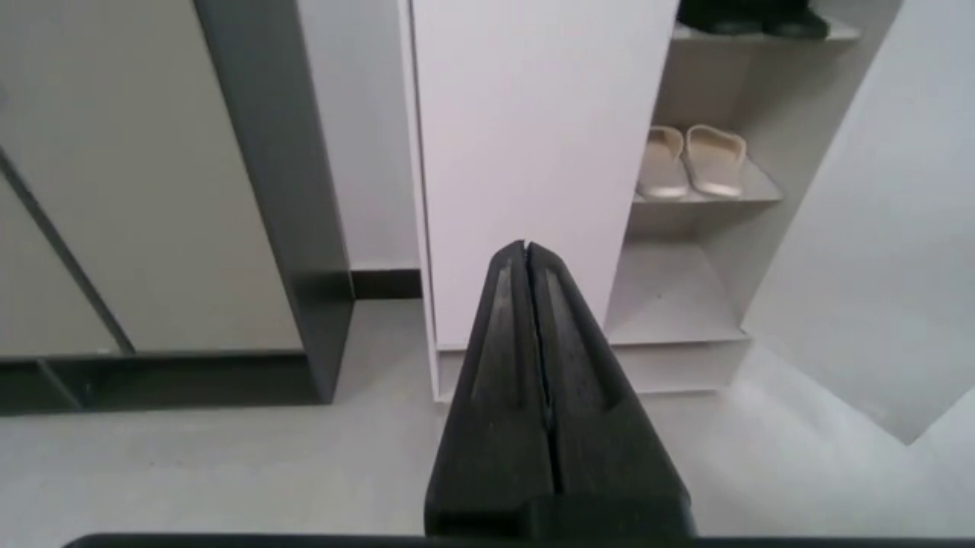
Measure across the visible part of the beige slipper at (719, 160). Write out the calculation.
Actual size ≈ 7.3 cm
Edges: (686, 159), (742, 162)
Size in pixels = √((742 - 686)² + (162 - 159)²) = 56 px
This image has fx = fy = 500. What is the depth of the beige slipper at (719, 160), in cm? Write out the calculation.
Depth = focal length · actual size / size in pixels = 500 · 7.3 / 56 = 65.2 cm
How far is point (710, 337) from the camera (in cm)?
66.7
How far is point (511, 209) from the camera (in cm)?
52.1
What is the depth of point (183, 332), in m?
0.605
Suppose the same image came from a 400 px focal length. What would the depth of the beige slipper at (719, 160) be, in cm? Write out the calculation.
Depth = focal length · actual size / size in pixels = 400 · 7.3 / 56 = 52.1 cm
